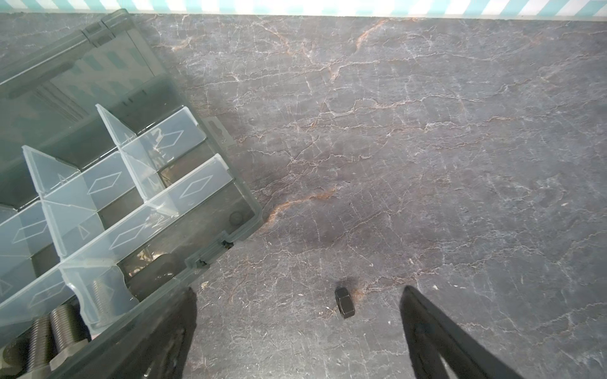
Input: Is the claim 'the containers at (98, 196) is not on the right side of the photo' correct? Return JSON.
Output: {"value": "yes"}
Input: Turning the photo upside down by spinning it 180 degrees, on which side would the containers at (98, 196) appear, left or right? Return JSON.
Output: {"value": "right"}
